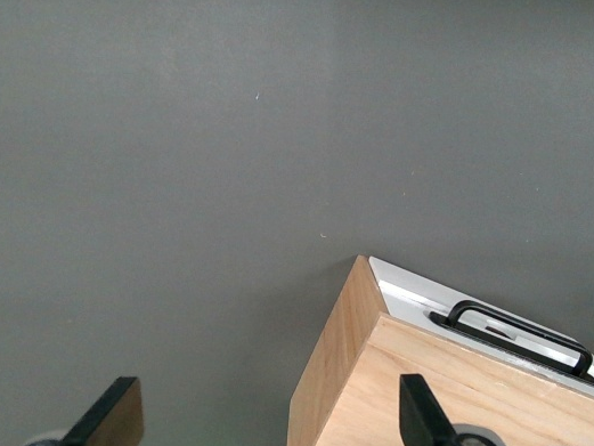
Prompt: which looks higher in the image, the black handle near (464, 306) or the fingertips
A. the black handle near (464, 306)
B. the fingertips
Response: A

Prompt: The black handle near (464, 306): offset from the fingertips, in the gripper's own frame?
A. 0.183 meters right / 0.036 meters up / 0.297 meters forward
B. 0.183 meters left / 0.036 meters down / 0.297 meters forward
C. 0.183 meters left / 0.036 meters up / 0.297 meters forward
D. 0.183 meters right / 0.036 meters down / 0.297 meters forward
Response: D

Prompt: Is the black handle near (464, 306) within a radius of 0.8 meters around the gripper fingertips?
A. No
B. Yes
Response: B

